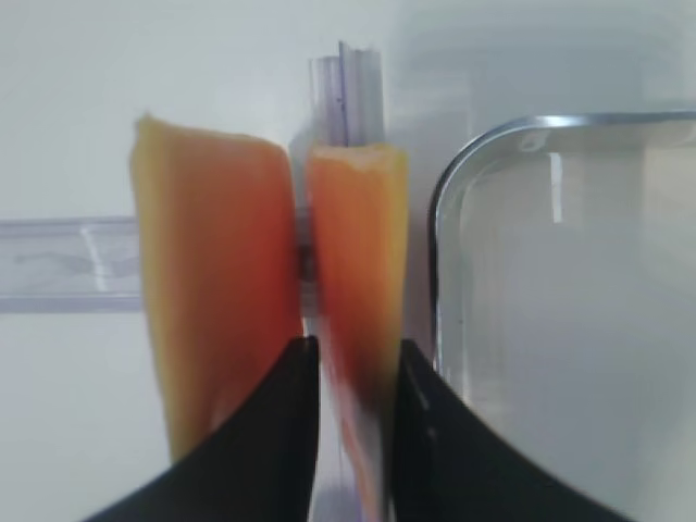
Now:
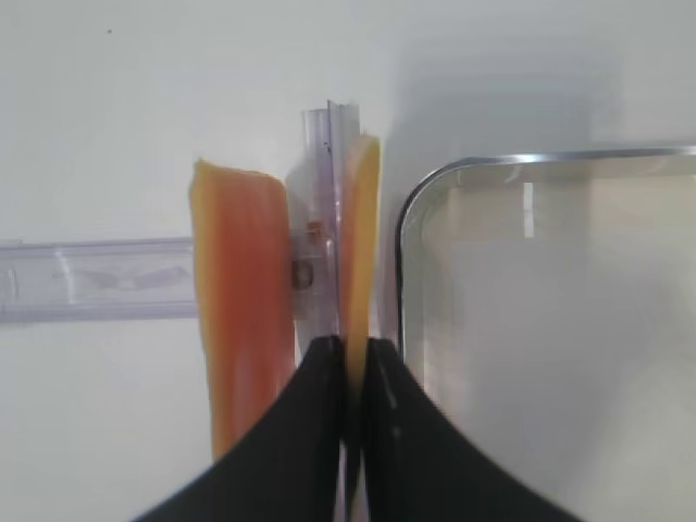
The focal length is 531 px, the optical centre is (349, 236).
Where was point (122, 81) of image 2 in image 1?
[89, 22]
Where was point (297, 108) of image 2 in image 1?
[304, 54]
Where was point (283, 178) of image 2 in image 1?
[286, 145]
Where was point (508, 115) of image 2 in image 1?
[576, 61]
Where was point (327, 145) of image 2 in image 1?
[341, 101]
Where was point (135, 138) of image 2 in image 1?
[107, 94]
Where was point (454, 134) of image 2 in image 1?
[503, 86]
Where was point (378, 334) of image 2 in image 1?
[404, 334]
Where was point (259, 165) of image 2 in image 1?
[257, 128]
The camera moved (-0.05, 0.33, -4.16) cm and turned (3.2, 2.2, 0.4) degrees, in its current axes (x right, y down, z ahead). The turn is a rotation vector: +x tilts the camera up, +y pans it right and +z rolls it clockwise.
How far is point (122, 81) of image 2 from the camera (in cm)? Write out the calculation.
Same point in image 1: (89, 22)
Lens distortion: small
Without the rotation = (89, 22) rotated by (-3.2, -2.2, -0.4) degrees = (68, 54)
Shift in x = 68 − 122 = -54 px
Pixels from centre = 68 − 349 = -281 px
Depth = (focal length × move right − pixels from centre × move ahead) ÷ shift = (531 × (-0.05) − (-281) × (-4.16)) ÷ (-54) = (-26.55 − 1168.96) ÷ (-54) = -1195.51 ÷ (-54) = 22.1 cm
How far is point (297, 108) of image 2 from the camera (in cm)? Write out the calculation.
Same point in image 1: (304, 54)
Lens distortion: small
Without the rotation = (304, 54) rotated by (-3.2, -2.2, -0.4) degrees = (283, 86)
Shift in y = 86 − 108 = -22 px
Pixels from centre = 86 − 236 = -150 px
Depth = (focal length × move down − pixels from centre × move ahead) ÷ shift = (531 × 0.33 − (-150) × (-4.16)) ÷ (-22) = (175.23 − 624) ÷ (-22) = -448.77 ÷ (-22) = 20.4 cm
